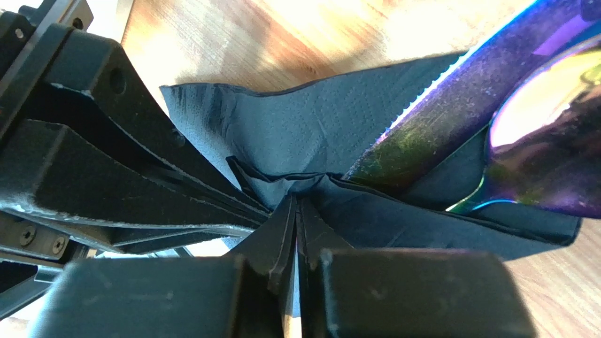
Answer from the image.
Suppose a bug flipped the camera feed horizontally. Would the spoon seen at <547, 126> then show up to the right or left of the serrated knife seen at <444, 106>?
Answer: left
If this photo were turned upside down, would the spoon seen at <547, 126> show up to the left or right of the serrated knife seen at <444, 106>?
Answer: left
